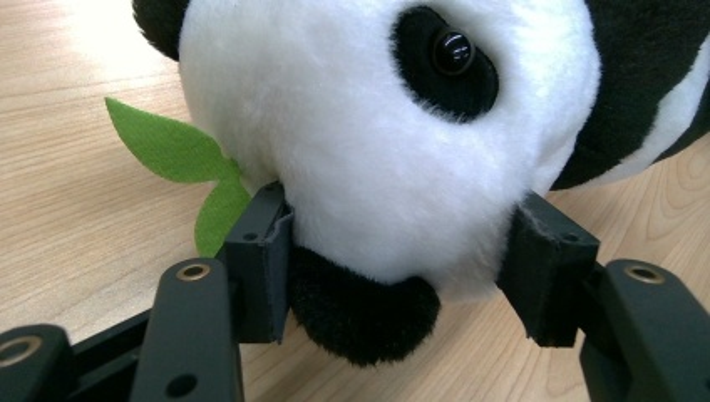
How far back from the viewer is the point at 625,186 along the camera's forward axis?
0.23 meters

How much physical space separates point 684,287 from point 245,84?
0.336 feet

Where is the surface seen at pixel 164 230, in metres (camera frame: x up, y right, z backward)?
(-0.011, -0.069, -0.132)

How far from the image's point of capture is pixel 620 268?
0.07m

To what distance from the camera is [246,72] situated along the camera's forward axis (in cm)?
9.4

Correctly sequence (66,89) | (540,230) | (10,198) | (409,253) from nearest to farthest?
(540,230) < (409,253) < (10,198) < (66,89)

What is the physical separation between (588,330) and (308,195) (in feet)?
0.21

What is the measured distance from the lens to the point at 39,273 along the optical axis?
11.3 cm

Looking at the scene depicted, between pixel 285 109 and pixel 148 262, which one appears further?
pixel 148 262

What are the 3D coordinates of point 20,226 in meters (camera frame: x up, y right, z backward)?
(-0.008, -0.110, -0.119)

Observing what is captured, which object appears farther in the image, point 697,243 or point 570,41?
point 697,243

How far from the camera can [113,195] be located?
0.13 m

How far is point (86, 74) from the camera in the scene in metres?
0.16

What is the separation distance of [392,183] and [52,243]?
115 mm

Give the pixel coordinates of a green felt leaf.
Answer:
(171,151)

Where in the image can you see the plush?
(377, 143)

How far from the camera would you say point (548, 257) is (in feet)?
0.23

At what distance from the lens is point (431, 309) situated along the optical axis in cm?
9.8

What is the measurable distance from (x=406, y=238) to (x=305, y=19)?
5.7 cm
